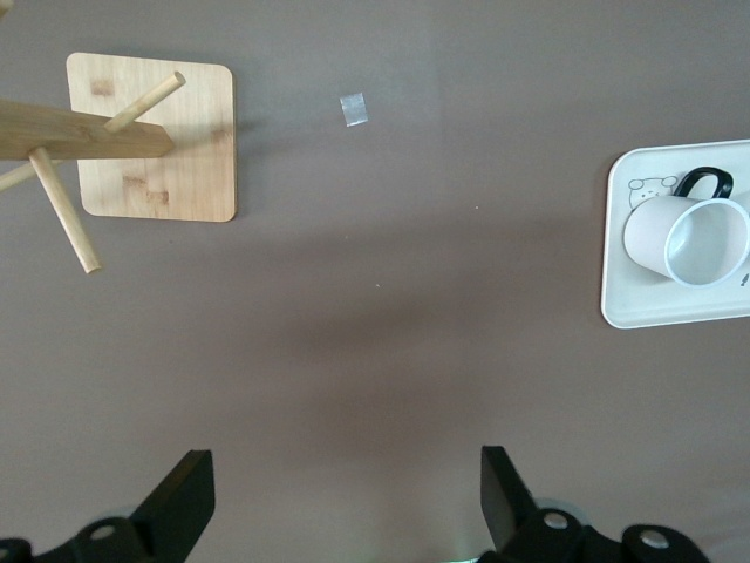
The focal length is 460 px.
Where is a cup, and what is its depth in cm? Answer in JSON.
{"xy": [694, 241], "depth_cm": 54.9}
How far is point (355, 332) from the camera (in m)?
0.554
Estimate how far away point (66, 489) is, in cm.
58.5
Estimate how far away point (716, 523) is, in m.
0.681
